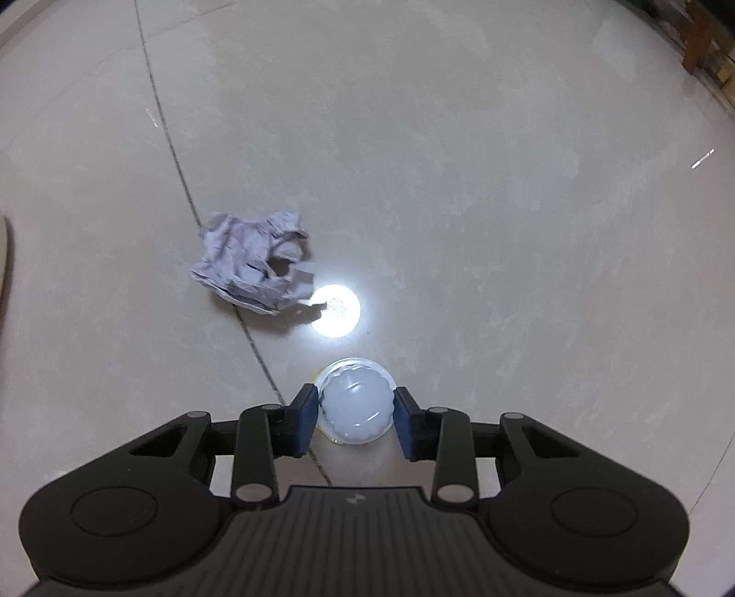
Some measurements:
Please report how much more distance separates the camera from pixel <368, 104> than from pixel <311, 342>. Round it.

0.03m behind.

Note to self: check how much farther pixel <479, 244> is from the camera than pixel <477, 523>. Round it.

By about 0.13m.

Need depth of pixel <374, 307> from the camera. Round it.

The camera is 0.18m from pixel <374, 307>.

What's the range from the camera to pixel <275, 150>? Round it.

I'd say 0.20m.

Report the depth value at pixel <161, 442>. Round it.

Looks like 0.08m.

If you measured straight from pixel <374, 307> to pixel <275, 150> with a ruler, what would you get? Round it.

Roughly 0.12m in a straight line.

